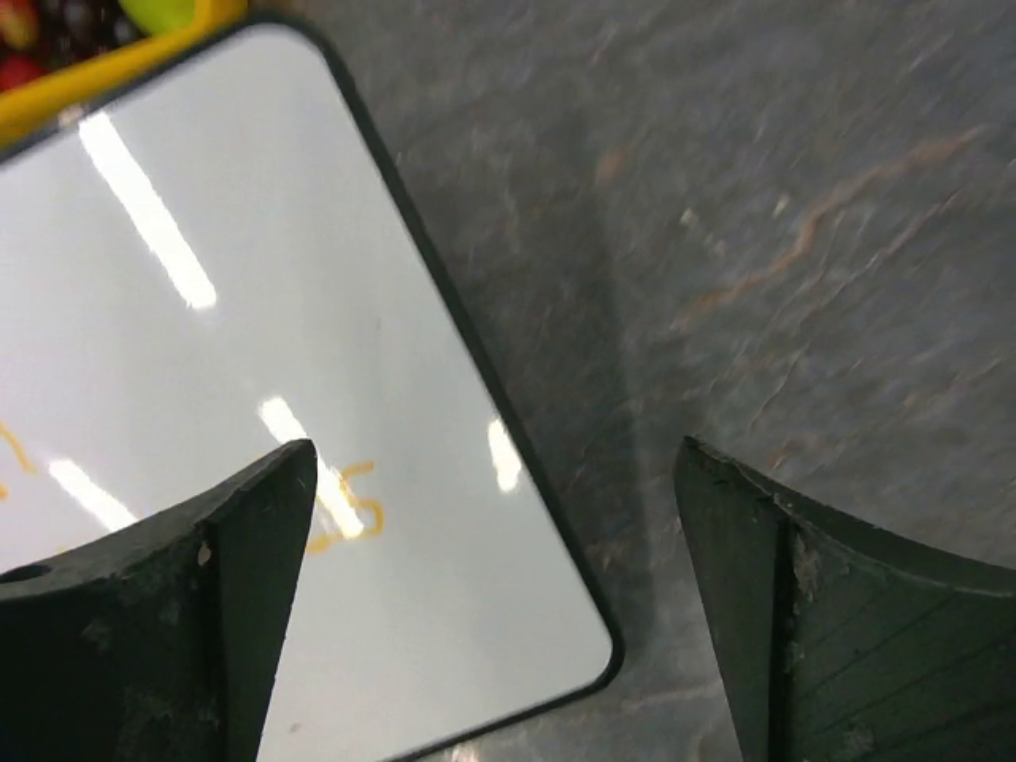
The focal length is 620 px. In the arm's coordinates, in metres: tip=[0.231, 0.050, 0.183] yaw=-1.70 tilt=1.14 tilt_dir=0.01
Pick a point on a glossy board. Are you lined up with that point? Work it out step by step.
Glossy board: at (224, 286)
Where the gripper would land if lowered straight down: (598, 496)
Error right in the picture ≈ -0.115 m
Error up in the picture ≈ 0.072 m
Picture right, in the arm's axes = (cos(yaw), sin(yaw)) = (cos(-1.70), sin(-1.70)) = (-0.129, -0.992)
Picture up, in the arm's axes = (-sin(yaw), cos(yaw)) = (0.992, -0.129)
Move = error right × picture right + error up × picture up = -0.115 × (-0.129, -0.992) + 0.072 × (0.992, -0.129) = (0.086, 0.105) m
Goal = tip + move = (0.231, 0.050) + (0.086, 0.105) = (0.317, 0.155) m
Distance to move = √(0.086² + 0.105²) = 0.136 m
Lined up (within 0.02 m)? 0.136 ≥ 0.02, so no
